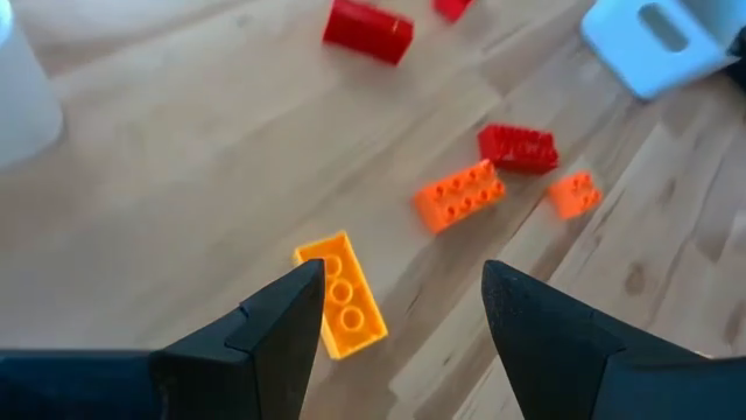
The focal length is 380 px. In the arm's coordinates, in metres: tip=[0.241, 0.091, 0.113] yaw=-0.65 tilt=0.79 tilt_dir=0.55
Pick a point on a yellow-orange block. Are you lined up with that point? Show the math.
Yellow-orange block: pixel (339, 293)
Spot straight below the gripper: (319, 321)
Gap right in the image ≈ 0.008 m
Gap up in the image ≈ 0.015 m
Image right, in the arm's axes = (cos(yaw), sin(yaw)) = (cos(-0.65), sin(-0.65)) = (0.796, -0.605)
Image up, in the arm's axes = (-sin(yaw), cos(yaw)) = (0.605, 0.796)
Move = gap right × image right + gap up × image up = 0.008 × (0.796, -0.605) + 0.015 × (0.605, 0.796) = (0.015, 0.007) m
Target = tip + move = (0.241, 0.091) + (0.015, 0.007) = (0.256, 0.098) m
Distance to move = √(0.015² + 0.007²) = 0.017 m
Lined up (within 0.02 m)? 0.017 < 0.02, so yes
